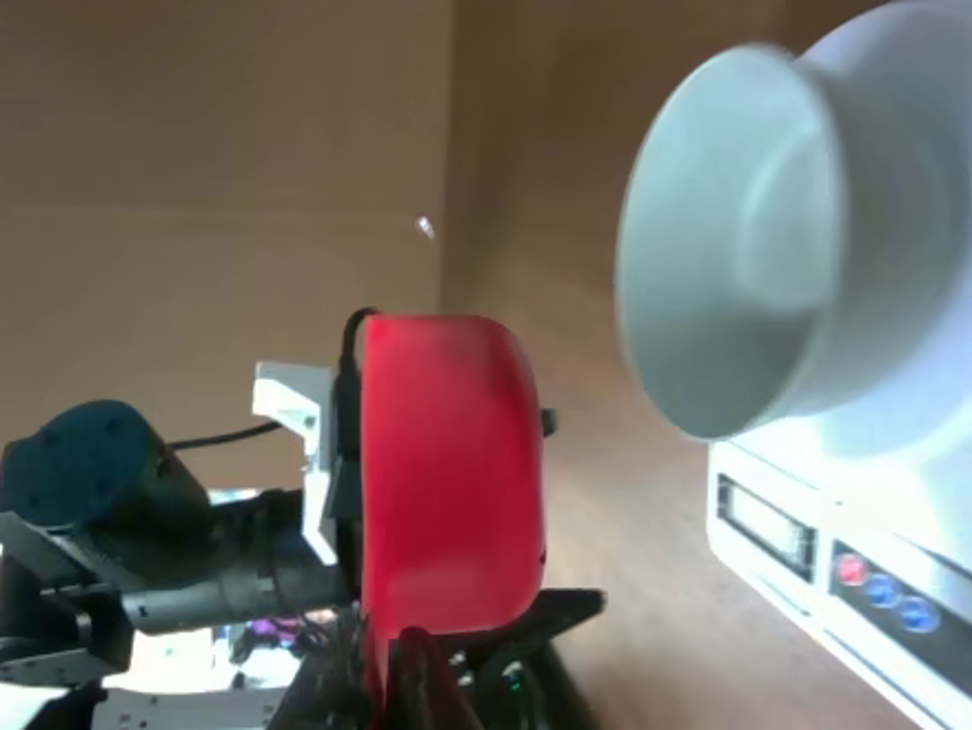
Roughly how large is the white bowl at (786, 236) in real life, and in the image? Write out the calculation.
True size ≈ 10.7 cm
Edges: (700, 436), (850, 88)
Apparent size = √((850 − 700)² + (436 − 88)²) = 379 px
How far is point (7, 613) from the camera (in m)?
0.323
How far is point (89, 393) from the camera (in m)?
1.050
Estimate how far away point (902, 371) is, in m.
0.206
